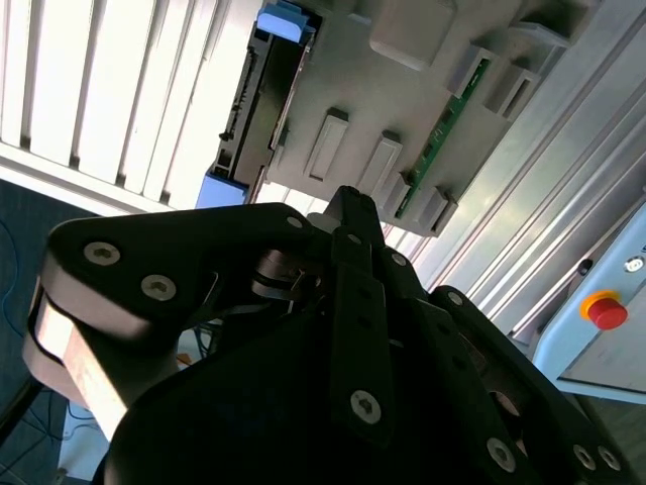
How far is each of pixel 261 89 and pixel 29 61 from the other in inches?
9.80

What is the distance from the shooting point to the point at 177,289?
0.254ft

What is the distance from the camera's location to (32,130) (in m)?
0.328

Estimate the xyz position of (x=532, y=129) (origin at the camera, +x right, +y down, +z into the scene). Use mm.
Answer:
(174, -92, 328)

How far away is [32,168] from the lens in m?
0.349

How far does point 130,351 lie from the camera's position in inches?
2.91

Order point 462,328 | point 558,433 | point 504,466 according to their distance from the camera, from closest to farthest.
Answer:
point 504,466, point 558,433, point 462,328

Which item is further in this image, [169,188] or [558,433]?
[169,188]

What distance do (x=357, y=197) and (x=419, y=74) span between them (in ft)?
0.598

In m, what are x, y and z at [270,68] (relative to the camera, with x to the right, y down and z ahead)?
(-0.021, -0.070, 0.161)

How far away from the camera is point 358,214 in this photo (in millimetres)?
148

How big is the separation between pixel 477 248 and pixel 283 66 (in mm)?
291

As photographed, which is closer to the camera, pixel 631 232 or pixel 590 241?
pixel 631 232

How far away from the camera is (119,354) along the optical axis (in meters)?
0.073

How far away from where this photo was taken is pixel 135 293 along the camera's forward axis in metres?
0.072

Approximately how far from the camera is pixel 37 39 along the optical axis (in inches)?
11.51

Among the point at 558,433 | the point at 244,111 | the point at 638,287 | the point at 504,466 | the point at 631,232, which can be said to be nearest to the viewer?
the point at 504,466

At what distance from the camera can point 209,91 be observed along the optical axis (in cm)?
31.2

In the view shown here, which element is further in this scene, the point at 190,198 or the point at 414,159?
the point at 190,198

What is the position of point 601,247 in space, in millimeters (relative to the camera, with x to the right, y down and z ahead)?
(268, 6, 379)

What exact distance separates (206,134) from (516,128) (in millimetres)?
256

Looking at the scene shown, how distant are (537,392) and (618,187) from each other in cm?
34.3

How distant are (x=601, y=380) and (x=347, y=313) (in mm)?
481
